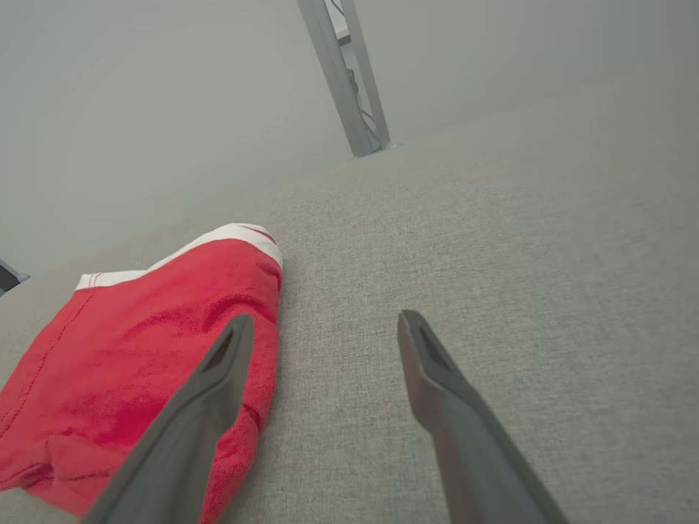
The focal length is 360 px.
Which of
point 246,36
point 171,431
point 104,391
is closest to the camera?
point 171,431

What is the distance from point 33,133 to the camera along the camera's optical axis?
2.054ft

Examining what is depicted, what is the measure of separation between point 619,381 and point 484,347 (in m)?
0.049

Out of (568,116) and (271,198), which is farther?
(271,198)

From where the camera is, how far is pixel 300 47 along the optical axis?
54.6cm

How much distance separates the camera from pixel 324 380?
17.3 centimetres

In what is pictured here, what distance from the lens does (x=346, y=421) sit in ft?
0.505

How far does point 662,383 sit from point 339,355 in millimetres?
129

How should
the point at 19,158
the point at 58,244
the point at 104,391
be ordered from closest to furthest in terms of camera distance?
the point at 104,391 < the point at 19,158 < the point at 58,244

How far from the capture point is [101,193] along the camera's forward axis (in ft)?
2.311

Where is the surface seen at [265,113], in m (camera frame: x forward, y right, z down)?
(0.602, -0.140, -0.246)

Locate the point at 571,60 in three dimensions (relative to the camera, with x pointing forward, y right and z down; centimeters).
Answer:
(54.1, 31.2, -28.4)

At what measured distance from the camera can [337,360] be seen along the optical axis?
0.180 metres

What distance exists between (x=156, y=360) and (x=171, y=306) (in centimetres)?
2.9

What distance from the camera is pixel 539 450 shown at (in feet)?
0.413

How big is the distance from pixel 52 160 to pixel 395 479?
843mm

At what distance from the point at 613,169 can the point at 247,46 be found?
51.9 centimetres

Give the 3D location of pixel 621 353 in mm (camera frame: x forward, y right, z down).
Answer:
(143, 106, 36)

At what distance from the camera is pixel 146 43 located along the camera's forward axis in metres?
0.541

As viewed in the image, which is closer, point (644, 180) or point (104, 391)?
point (104, 391)

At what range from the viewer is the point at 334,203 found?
0.304 meters

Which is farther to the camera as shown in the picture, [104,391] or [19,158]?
[19,158]

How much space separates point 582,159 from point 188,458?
27.4 centimetres
